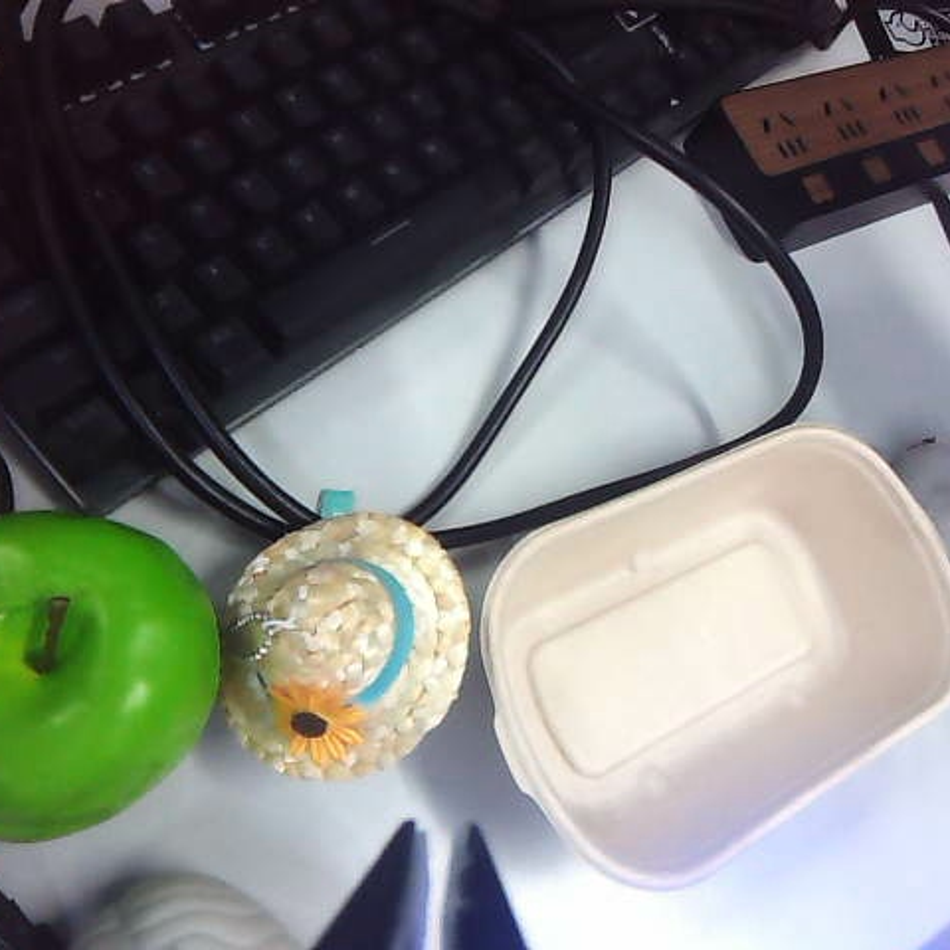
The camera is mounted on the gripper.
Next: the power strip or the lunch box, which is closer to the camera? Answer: lunch box
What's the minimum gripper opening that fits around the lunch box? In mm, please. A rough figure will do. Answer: 113
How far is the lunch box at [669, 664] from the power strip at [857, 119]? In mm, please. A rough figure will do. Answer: 285
